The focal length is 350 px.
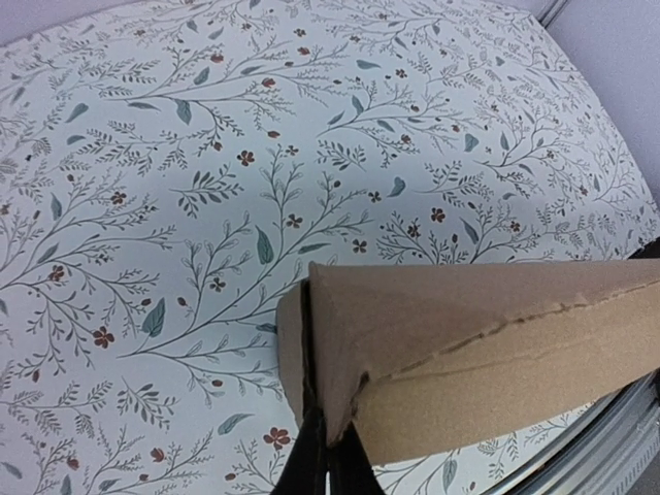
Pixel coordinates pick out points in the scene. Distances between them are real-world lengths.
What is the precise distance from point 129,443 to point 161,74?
0.373m

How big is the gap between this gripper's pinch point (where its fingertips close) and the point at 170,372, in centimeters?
20.4

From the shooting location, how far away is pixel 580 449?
0.285 meters

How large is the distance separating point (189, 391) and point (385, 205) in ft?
0.791

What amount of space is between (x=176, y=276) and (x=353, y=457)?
0.803 feet

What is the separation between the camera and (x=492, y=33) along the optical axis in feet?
1.684

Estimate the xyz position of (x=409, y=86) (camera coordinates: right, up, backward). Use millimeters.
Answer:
(104, 196, -404)

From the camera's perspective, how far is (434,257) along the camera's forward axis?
327 millimetres

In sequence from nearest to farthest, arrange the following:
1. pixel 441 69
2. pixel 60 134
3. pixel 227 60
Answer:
pixel 60 134 < pixel 227 60 < pixel 441 69

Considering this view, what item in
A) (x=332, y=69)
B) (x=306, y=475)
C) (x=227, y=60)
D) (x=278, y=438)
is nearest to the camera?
(x=306, y=475)

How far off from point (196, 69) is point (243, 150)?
0.131 meters

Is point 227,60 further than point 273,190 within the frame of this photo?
Yes

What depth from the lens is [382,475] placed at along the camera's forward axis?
0.813ft

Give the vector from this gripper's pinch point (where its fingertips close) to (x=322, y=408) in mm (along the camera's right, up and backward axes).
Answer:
(-2, 8, 5)

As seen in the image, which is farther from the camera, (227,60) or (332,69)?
(332,69)

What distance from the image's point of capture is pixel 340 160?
1.126 feet

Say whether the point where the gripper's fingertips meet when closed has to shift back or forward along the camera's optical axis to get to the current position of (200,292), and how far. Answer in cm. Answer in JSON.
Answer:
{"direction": "forward", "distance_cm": 18.1}

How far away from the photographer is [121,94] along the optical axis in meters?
0.322

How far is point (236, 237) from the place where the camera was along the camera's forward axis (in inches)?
11.64

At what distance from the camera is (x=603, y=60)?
0.536m

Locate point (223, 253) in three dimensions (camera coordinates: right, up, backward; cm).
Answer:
(-8.7, -0.9, -28.9)

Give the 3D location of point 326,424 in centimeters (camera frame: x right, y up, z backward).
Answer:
(0.0, -4.8, -8.4)

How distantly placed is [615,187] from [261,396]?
23.82 inches

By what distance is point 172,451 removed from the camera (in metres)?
0.225

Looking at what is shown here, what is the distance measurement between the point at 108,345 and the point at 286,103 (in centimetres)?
29.3

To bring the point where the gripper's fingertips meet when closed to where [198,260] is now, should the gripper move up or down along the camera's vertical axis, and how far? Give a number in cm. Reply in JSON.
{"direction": "up", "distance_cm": 3.8}

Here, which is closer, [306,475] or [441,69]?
[306,475]
